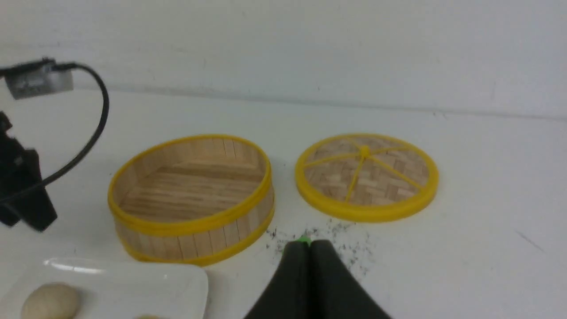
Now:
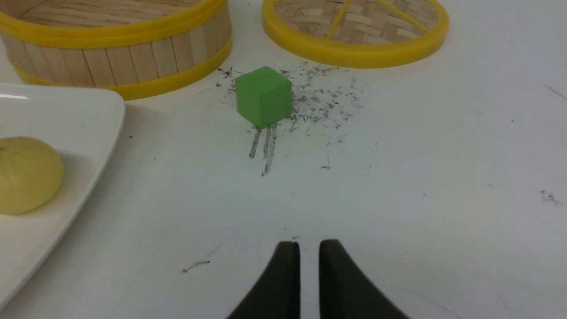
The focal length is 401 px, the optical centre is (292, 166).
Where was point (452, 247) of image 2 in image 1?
out of view
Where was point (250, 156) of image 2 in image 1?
hidden
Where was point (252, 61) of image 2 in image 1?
[291, 221]
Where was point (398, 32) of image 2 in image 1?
[398, 191]
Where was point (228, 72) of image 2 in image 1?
[274, 234]
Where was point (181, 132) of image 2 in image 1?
[246, 291]
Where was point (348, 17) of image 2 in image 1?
[359, 182]
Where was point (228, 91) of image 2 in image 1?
[275, 252]
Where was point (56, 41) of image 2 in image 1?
[160, 233]
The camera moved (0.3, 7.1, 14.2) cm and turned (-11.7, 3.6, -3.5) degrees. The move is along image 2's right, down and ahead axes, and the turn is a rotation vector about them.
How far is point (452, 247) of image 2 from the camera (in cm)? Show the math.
Same point in image 1: out of view, so can't triangulate
Depth by eye ≈ 25.3 cm
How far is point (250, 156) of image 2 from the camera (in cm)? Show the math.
Same point in image 1: hidden, so can't triangulate
Depth by eye ≈ 31.1 cm
